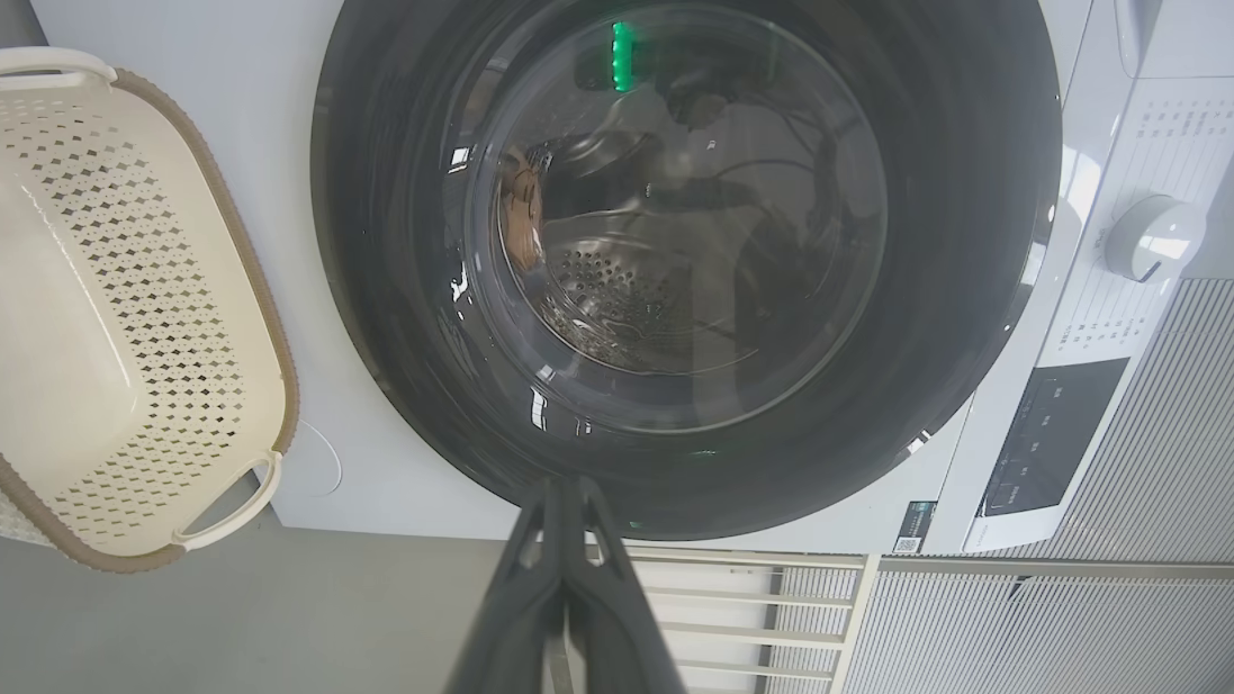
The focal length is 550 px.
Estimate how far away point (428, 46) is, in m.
0.310
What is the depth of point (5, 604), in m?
0.348
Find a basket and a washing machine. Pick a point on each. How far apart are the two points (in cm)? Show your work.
Basket: pixel (81, 395), depth: about 40.9 cm
Washing machine: pixel (666, 234), depth: about 39.8 cm
Difference in the image plane: about 46.2 cm
Depth difference = 40.9 - 39.8 = 1.1 cm
Total distance = sqrt(difference in the image plane^2 + depth difference^2) = sqrt(46.2^2 + 1.1^2) = 46.2 cm
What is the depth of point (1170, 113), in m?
0.303
